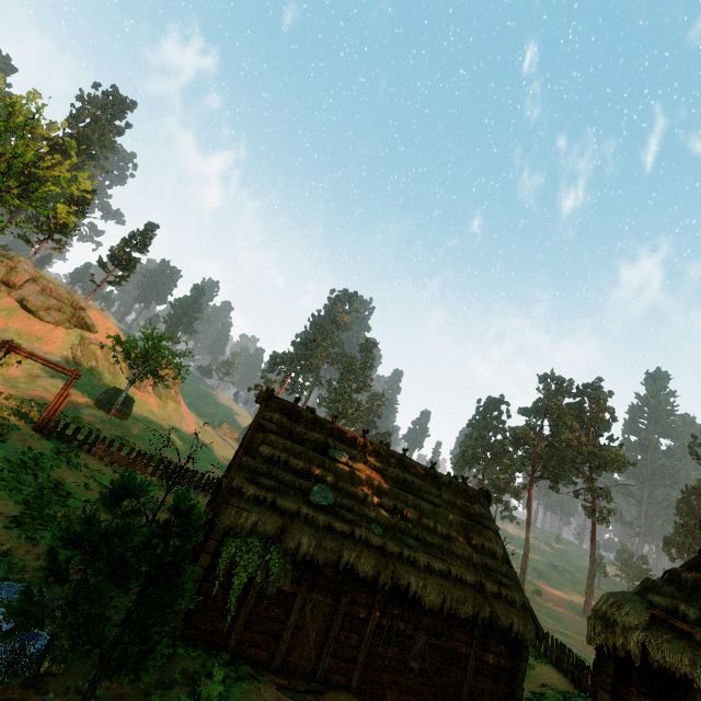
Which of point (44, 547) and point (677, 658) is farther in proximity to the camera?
point (44, 547)

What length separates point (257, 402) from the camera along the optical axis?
15.6 meters

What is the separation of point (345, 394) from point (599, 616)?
5744cm

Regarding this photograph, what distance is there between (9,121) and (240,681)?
25.6m

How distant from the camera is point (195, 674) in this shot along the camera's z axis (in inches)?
330

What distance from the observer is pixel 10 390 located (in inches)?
1126

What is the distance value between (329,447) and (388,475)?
2992mm

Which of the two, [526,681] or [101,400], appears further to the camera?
[101,400]

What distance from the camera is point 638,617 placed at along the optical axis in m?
9.18

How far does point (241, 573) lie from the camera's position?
10398 millimetres

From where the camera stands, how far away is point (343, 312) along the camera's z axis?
79.3 metres

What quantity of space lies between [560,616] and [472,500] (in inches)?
1606

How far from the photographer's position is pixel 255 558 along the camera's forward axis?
34.8ft

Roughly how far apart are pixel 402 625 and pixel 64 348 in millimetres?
48530

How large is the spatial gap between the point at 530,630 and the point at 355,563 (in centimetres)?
721

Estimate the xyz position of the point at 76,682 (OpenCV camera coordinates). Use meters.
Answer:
(-5.16, 6.25, 6.59)

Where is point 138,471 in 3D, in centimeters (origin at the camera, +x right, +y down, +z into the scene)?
(-1328, 759, 2197)

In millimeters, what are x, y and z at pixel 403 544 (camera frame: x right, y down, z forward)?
(1928, 7055, 12719)

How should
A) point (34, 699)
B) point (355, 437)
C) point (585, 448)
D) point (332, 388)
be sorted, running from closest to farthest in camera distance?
point (34, 699), point (355, 437), point (585, 448), point (332, 388)

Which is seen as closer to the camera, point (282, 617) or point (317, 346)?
point (282, 617)

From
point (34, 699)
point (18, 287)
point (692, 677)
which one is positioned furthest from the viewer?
point (18, 287)

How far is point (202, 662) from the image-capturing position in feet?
29.3

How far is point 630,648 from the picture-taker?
890 centimetres
